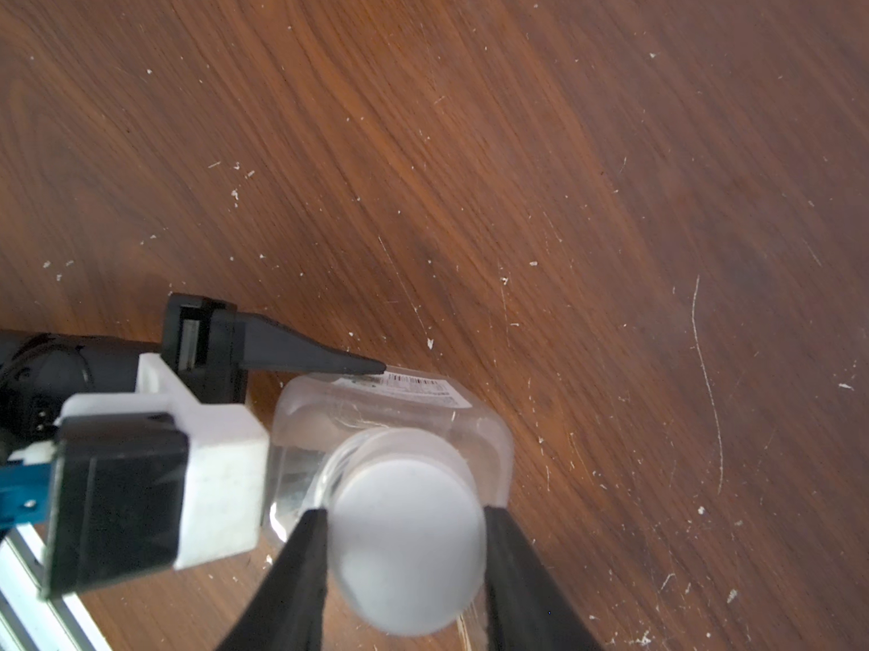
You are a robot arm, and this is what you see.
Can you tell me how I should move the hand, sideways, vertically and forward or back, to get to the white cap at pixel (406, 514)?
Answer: Right 0.3 cm, up 0.9 cm and back 0.3 cm.
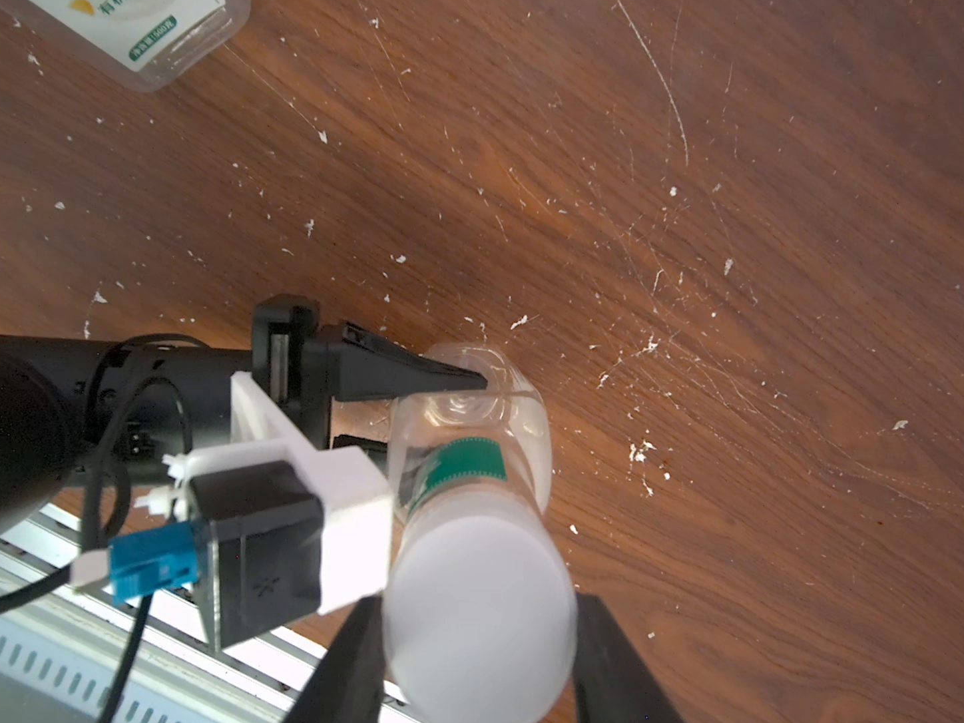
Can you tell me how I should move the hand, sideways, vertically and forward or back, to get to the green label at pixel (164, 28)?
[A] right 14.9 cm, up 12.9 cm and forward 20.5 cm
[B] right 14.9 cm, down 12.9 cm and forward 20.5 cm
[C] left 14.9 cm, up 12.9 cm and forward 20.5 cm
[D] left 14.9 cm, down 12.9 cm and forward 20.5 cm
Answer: [C] left 14.9 cm, up 12.9 cm and forward 20.5 cm
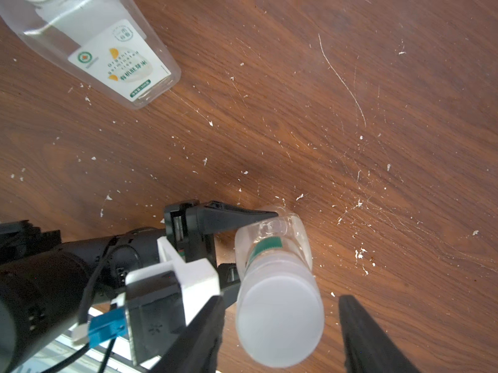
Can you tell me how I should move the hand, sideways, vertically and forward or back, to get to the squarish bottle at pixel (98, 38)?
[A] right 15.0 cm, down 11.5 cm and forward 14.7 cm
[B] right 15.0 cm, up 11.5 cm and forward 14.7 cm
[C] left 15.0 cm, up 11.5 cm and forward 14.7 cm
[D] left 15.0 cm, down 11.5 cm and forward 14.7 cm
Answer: [C] left 15.0 cm, up 11.5 cm and forward 14.7 cm
